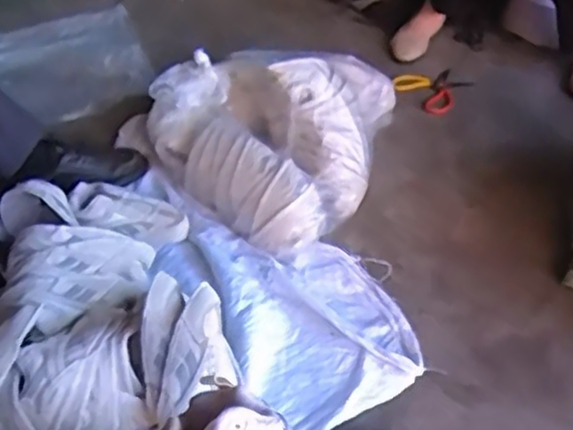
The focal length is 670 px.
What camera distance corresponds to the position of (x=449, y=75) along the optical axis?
5.067 ft

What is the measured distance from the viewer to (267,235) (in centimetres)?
110.9

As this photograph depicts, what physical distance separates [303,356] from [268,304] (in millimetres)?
102

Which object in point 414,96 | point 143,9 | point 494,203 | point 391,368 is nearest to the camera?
point 391,368

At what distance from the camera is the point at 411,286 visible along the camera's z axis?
1122 millimetres

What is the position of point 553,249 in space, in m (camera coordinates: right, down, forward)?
(0.474, 0.061, 1.197)

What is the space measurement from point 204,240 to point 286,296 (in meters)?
0.177

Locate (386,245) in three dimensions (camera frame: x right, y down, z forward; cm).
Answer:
(17.5, 5.3, 117.2)

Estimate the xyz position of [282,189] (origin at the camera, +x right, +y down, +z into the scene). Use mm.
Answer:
(-7, -41, 1089)

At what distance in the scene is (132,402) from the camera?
2.844 feet

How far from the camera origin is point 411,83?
1.480 m

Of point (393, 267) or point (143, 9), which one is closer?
point (393, 267)

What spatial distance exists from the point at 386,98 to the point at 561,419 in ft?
2.160

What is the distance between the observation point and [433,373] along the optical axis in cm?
100.9

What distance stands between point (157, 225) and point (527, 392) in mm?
641

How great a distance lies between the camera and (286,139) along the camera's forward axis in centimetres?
117.3

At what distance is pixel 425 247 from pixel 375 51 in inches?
23.76

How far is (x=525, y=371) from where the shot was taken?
1.021m

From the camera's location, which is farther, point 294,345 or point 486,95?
point 486,95

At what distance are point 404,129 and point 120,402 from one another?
2.642 ft

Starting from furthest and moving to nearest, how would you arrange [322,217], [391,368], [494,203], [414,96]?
[414,96] > [494,203] > [322,217] > [391,368]

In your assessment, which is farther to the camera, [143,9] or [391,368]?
[143,9]

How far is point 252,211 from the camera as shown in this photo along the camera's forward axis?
1.116m
